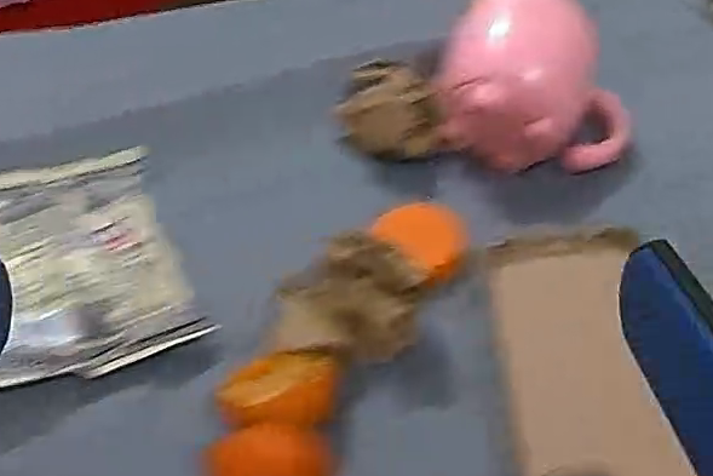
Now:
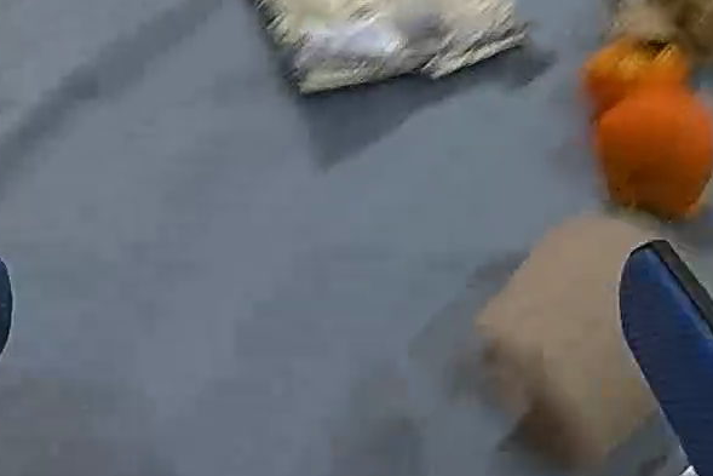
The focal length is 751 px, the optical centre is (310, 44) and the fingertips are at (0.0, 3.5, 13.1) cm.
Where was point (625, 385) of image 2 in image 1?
out of view
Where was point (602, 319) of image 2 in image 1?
out of view
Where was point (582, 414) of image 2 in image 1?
out of view
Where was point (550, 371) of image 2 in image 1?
out of view
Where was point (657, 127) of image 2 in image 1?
[261, 464]
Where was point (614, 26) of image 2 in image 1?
[273, 329]
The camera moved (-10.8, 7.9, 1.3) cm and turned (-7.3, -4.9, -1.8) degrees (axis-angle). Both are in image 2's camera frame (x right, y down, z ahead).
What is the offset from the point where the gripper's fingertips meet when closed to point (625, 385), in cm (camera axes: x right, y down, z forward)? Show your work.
Same point in image 1: out of view, so can't triangulate
Depth ≈ 15.1 cm
Right of the camera ≈ 7.4 cm
Down from the camera ≈ 8.0 cm
Offset = (right, down, depth) - fingertips = (7.4, 8.0, 15.1) - (0.0, 3.5, 13.1) = (7.4, 4.5, 2.0) cm
Would the fingertips close on that exact spot? no
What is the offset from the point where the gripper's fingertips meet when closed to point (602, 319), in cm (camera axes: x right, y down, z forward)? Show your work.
Same point in image 1: out of view, so can't triangulate
Depth ≈ 16.1 cm
Right of the camera ≈ 7.0 cm
Down from the camera ≈ 6.6 cm
Offset = (right, down, depth) - fingertips = (7.0, 6.6, 16.1) - (0.0, 3.5, 13.1) = (7.0, 3.1, 3.0) cm
Would the fingertips close on that exact spot? no
